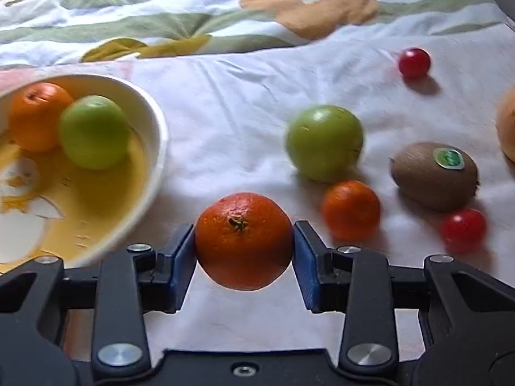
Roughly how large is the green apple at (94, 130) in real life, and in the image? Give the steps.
True size ≈ 5.3 cm
Endpoints: (94, 95), (94, 169)
Size in the image = 169 - 95 = 74 px
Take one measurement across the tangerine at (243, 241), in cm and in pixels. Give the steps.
True size ≈ 3.4 cm
Endpoints: (238, 193), (249, 290)
Size in the image = √((249 - 238)² + (290 - 193)²) = 98 px
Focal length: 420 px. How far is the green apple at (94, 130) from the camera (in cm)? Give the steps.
Depth = focal length × true size / size in the image = 420 × 5.3 / 74 = 30.1 cm
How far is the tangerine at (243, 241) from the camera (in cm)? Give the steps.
Depth = focal length × true size / size in the image = 420 × 3.4 / 98 = 14.6 cm
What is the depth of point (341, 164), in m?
0.28
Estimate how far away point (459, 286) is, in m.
0.09
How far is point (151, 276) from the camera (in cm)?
10.5
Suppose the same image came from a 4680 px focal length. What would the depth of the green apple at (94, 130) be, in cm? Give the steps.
Depth = focal length × true size / size in the image = 4680 × 5.3 / 74 = 335.2 cm
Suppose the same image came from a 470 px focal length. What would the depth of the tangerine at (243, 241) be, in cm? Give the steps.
Depth = focal length × true size / size in the image = 470 × 3.4 / 98 = 16.3 cm
